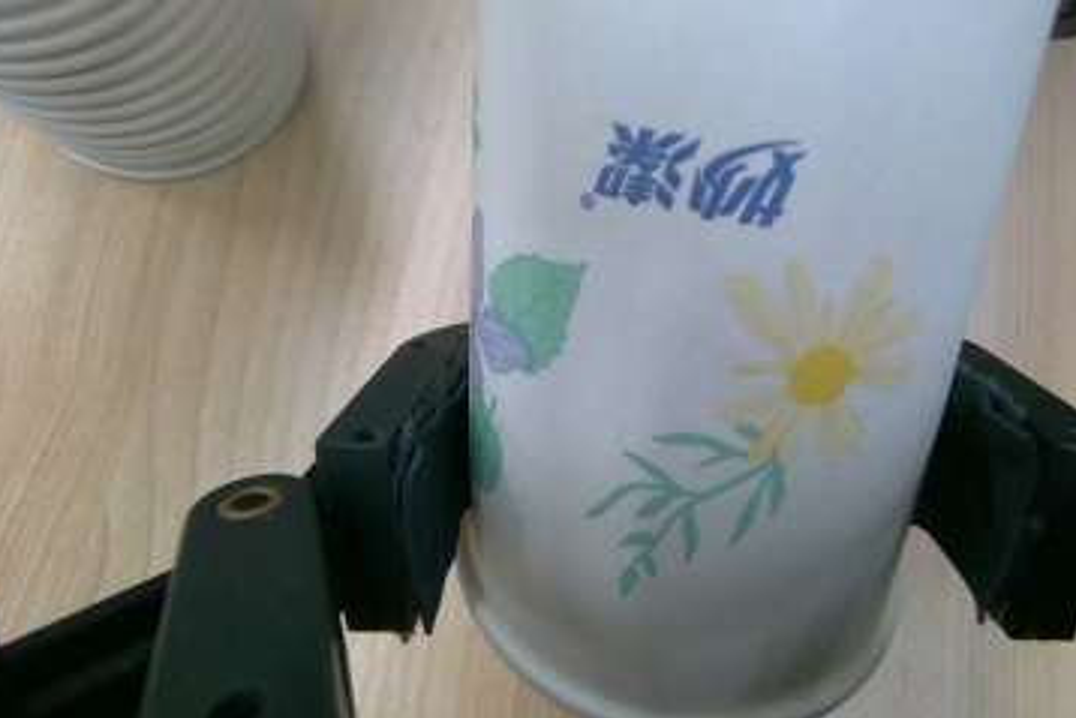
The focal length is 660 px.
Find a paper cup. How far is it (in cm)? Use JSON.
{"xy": [746, 154], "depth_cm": 5.3}
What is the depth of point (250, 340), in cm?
16.0
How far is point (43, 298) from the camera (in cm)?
15.9
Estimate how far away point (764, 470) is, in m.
0.066
